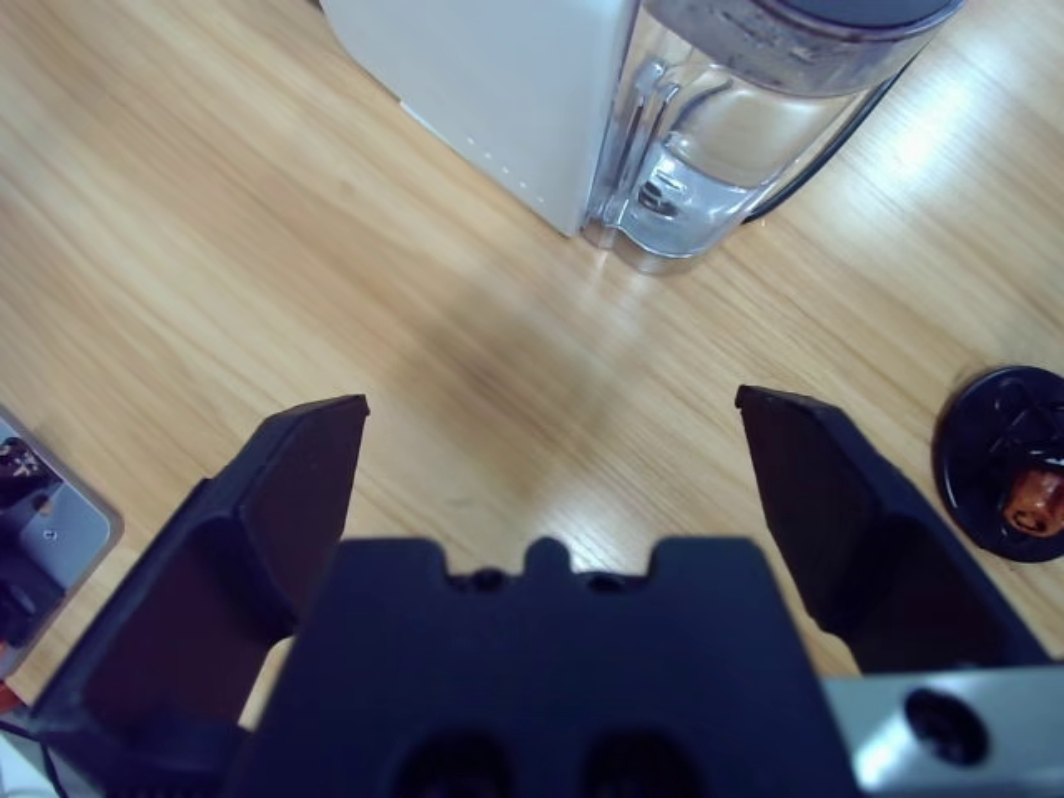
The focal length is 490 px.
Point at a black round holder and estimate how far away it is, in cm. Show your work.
Pixel: (1006, 456)
Edges: (998, 369), (998, 554)
Size in pixels = 554 - 369 = 185 px
Actual size ≈ 10.2 cm
Depth = focal length × actual size / size in pixels = 490 × 10.2 / 185 = 27.0 cm
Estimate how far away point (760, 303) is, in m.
0.281
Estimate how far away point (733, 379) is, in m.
0.277
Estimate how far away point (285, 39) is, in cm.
28.0
